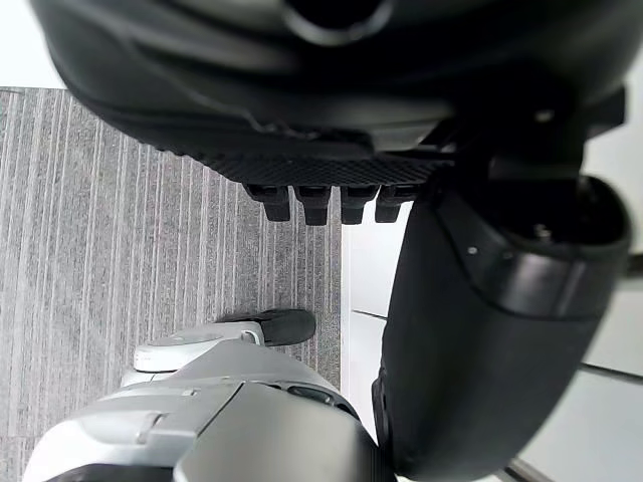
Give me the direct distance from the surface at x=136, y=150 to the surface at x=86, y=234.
7.2 inches.
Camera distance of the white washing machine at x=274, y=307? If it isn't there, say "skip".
skip
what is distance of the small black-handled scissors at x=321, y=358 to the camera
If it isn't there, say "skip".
skip
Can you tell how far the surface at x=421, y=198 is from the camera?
2.5 inches.
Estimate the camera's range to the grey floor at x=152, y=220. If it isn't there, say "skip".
22.5 inches.
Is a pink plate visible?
No.
